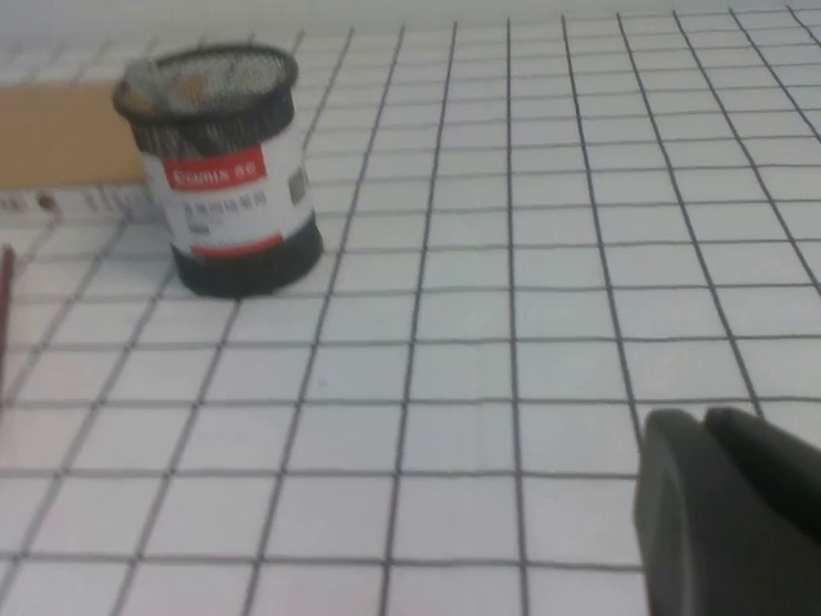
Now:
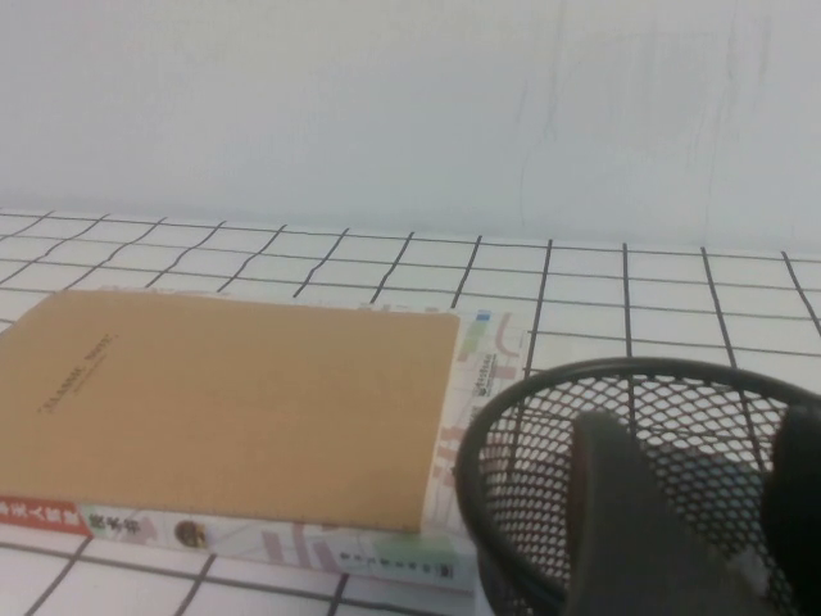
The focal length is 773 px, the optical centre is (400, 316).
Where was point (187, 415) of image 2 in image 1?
[40, 154]
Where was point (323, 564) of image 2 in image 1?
[121, 211]
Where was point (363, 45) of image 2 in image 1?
out of view
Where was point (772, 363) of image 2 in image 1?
[411, 95]
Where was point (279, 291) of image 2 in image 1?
hidden
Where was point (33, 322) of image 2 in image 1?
out of view
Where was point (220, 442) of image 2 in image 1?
[59, 163]
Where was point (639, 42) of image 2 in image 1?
out of view
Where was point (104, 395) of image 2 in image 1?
out of view
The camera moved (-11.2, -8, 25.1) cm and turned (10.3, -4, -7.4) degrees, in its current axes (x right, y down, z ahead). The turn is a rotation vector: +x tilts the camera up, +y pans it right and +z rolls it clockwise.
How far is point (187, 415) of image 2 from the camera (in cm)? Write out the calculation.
Match in image 1: (40, 154)
Lens distortion: small
With the camera's turn undone = (40, 154) rotated by (-10.3, 4, 7.4) degrees = (125, 258)
Parallax in y = 258 - 415 = -157 px
Pixels from centre = 258 - 316 = -58 px
Depth = (focal length * move down - pixels from centre * move ahead) / parallax = (773 * (-8) - (-58) * 25.1) / (-157) = (-6184 - (-1455.8)) / (-157) = -4728.2 / (-157) = 30.1 cm
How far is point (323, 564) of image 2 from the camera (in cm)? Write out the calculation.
Match in image 1: (121, 211)
Lens distortion: small
With the camera's turn undone = (121, 211) rotated by (-10.3, 4, 7.4) degrees = (190, 321)
Parallax in y = 321 - 564 = -243 px
Pixels from centre = 321 - 316 = 5 px
Depth = (focal length * move down - pixels from centre * move ahead) / parallax = (773 * (-8) - 5 * 25.1) / (-243) = (-6184 - 125.5) / (-243) = -6309.5 / (-243) = 26.0 cm
